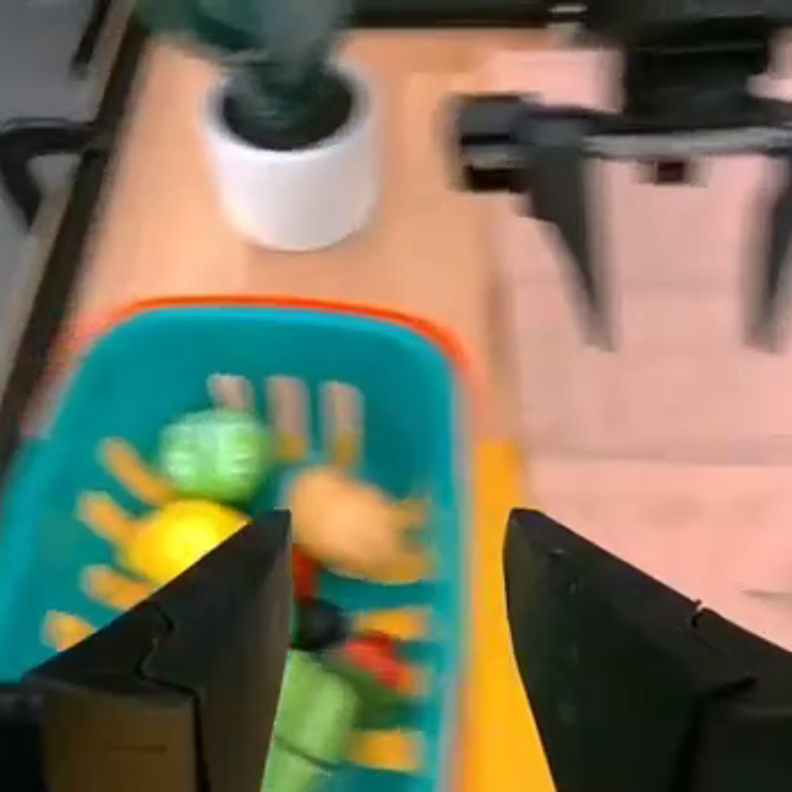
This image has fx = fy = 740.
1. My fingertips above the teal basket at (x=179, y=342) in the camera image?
No
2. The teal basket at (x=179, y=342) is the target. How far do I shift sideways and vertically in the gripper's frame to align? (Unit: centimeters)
7.8 cm left, 2.4 cm down
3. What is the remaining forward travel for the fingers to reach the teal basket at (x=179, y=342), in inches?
Approx. 8.4 in
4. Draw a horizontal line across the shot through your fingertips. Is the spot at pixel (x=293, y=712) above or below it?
Below
